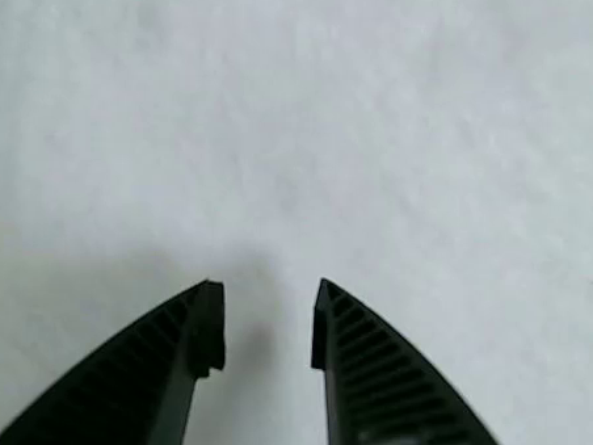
> Give me the depth of point (333, 215). Roughly is fine.
Maybe 143 mm.
> What's the as-the-crow-flies distance from point (257, 181) to point (333, 215)? Roughly is fine.
It's about 20 mm.
> Camera-to-point (332, 3) range? Roughly is fine.
The camera is 151 mm from point (332, 3).
> In this picture, how far from the camera is point (257, 181)? Roughly is fine.
Depth: 144 mm.
> point (390, 348) vs point (362, 30), which is further away
Point (362, 30).
> Please verify whether the lens is less than 300 mm from point (197, 117). (Y/N)
Y
> Depth estimate for point (467, 42), please. Roughly is fine.
149 mm, roughly.
> Estimate how far point (362, 30) lies from point (390, 348) in the physical scene. Roughly is fine.
Straight line: 83 mm.
